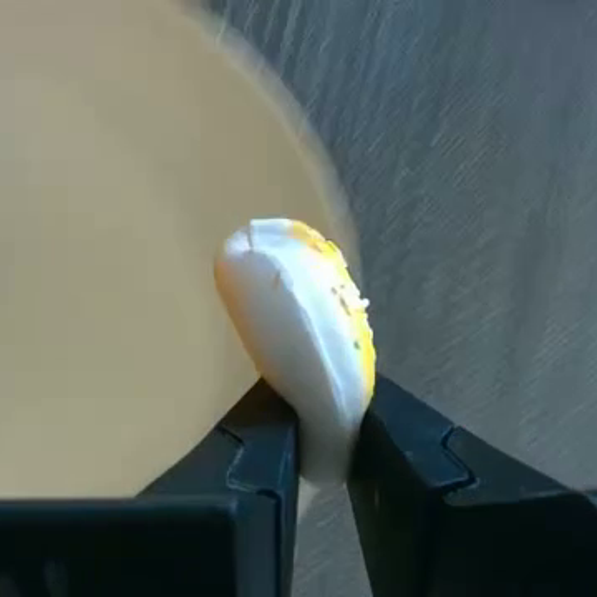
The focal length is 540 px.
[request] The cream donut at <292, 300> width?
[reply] Close to 0.8 inches.
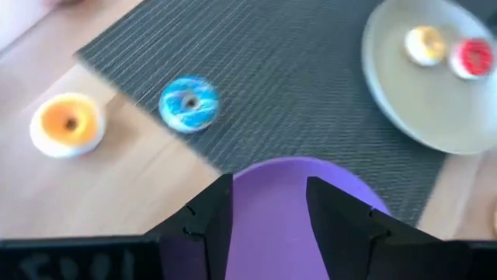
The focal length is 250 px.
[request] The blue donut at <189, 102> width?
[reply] Close to 2.1 inches.
